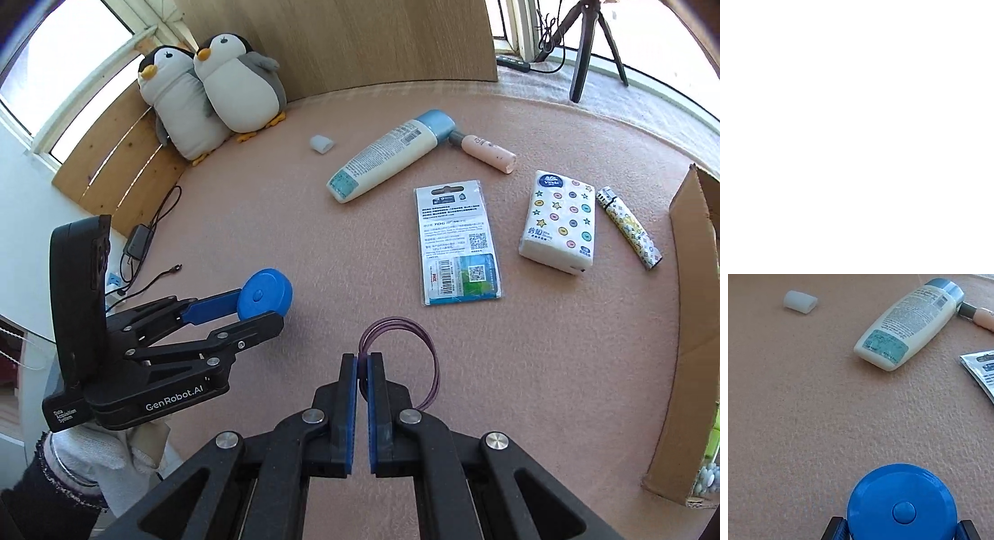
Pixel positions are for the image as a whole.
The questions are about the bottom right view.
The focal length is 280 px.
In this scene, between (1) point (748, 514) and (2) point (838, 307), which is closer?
(1) point (748, 514)

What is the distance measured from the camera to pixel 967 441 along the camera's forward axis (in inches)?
7.27

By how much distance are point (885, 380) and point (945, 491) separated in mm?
113

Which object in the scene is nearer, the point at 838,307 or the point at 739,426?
the point at 739,426

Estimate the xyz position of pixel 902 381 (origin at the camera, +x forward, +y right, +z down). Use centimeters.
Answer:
(21.2, 3.1, -2.0)

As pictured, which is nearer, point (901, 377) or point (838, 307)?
point (901, 377)

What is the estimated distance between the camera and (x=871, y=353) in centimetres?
20.6

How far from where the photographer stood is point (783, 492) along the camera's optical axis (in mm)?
156

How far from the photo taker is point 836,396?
199 mm

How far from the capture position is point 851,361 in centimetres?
22.1

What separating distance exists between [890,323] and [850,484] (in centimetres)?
12.9

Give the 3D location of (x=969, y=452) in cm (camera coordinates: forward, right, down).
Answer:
(18.0, 7.5, 3.1)

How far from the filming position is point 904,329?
0.703 feet

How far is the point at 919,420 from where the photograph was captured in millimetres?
193

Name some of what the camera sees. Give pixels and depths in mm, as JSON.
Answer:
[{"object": "round blue tape-measure case", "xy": [902, 515], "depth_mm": 110}]

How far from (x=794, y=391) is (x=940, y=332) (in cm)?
14.9

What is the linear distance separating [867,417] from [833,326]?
0.103 meters

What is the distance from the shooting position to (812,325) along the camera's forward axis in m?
0.245
